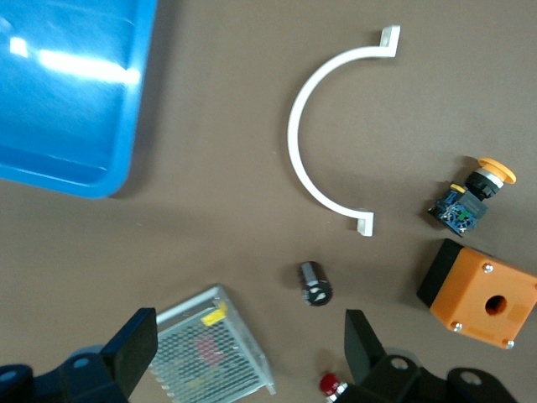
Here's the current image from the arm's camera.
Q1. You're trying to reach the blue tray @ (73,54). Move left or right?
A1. For the blue tray @ (73,54), it's left.

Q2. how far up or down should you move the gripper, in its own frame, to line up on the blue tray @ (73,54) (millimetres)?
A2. Go 190mm up.

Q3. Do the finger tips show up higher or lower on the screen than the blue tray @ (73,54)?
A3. In the picture, the finger tips appear lower than the blue tray @ (73,54).

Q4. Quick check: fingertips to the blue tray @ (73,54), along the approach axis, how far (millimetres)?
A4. About 155mm along the axis.

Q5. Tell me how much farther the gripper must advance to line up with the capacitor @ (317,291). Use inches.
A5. 5.8in ahead.

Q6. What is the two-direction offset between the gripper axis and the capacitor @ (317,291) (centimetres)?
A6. Shift 5.5cm right and 3.4cm down.

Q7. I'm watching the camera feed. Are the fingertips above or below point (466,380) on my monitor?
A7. In the picture, the fingertips are above point (466,380).

